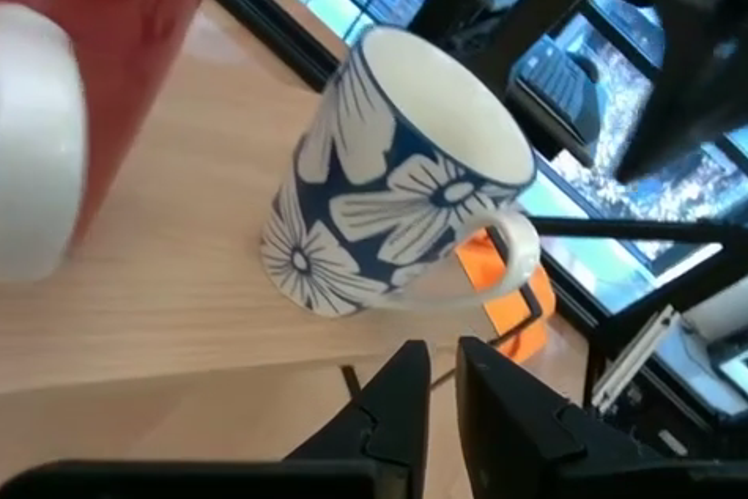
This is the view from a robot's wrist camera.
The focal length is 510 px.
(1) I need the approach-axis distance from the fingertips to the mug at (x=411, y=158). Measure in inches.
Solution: 2.7in
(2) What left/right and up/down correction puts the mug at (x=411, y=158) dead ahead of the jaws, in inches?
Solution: Left by 0.1in; up by 1.4in
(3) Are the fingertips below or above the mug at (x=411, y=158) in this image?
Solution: Below
